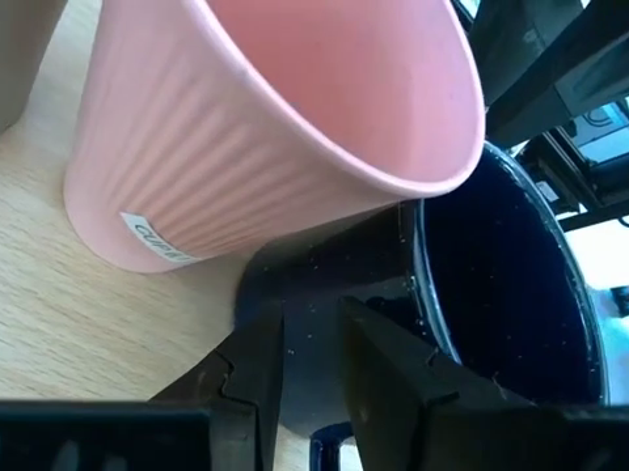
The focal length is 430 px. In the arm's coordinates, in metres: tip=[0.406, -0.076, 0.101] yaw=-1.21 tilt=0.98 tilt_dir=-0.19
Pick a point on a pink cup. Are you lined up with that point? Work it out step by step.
Pink cup: pixel (281, 115)
Spot straight below the gripper: (193, 347)
Gap right in the picture: about -0.044 m, ignoring height (the point only appears right of the landing spot because of the viewpoint)
Gap up in the picture: about 0.010 m
Picture right, in the arm's axes = (cos(yaw), sin(yaw)) = (cos(-1.21), sin(-1.21)) = (0.353, -0.936)
Picture up, in the arm's axes = (-sin(yaw), cos(yaw)) = (0.936, 0.353)
Move = gap right * picture right + gap up * picture up = -0.044 * (0.353, -0.936) + 0.010 * (0.936, 0.353) = (-0.006, 0.045) m
New position = tip + move = (0.406, -0.076) + (-0.006, 0.045) = (0.400, -0.031) m
Length of the move = sqrt((-0.006)^2 + 0.045^2) = 0.045 m
Lined up (within 0.02 m)? 0.045 >= 0.02, so no
